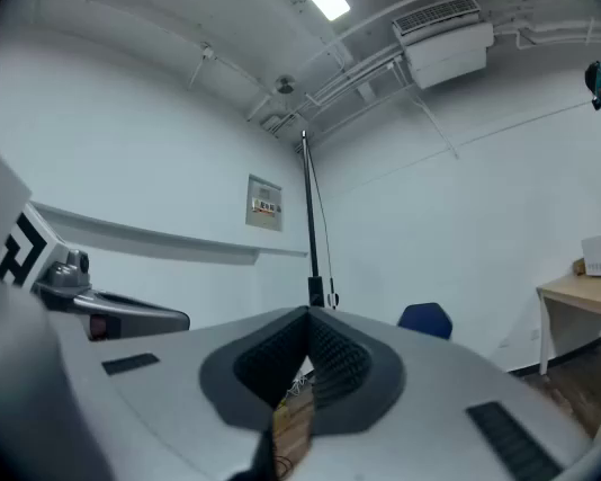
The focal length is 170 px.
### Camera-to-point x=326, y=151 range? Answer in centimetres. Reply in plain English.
228 centimeters.

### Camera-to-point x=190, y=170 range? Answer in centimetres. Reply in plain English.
123 centimeters.

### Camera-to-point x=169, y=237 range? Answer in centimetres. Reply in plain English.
115 centimeters.

